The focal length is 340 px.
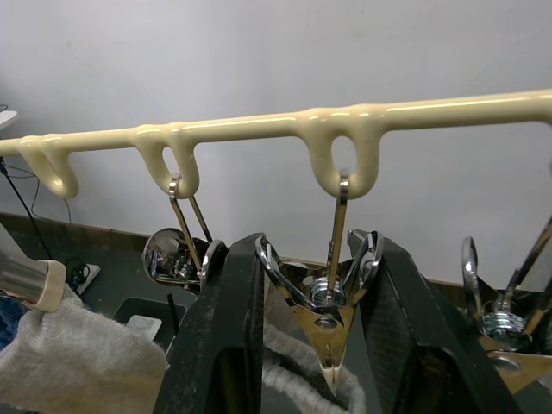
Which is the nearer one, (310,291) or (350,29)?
(310,291)

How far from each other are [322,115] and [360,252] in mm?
34

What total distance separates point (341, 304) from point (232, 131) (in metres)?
0.050

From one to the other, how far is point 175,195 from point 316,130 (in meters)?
0.048

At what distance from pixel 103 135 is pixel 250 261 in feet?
0.170

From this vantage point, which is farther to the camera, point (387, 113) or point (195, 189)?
point (195, 189)

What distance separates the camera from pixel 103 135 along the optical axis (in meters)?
0.088

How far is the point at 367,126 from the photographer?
71 mm

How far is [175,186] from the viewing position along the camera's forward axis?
96 mm

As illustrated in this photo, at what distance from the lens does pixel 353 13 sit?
0.668m

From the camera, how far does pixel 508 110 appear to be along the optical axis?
62 millimetres

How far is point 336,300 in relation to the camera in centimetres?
8.4

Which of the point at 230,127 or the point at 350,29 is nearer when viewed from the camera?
the point at 230,127

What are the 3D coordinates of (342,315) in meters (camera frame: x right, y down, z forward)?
(0.017, 0.028, 0.087)

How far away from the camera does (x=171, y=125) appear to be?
0.269ft

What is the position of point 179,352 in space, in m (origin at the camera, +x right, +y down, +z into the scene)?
(-0.018, 0.027, 0.061)

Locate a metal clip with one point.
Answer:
(329, 314)

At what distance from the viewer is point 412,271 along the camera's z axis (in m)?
0.073
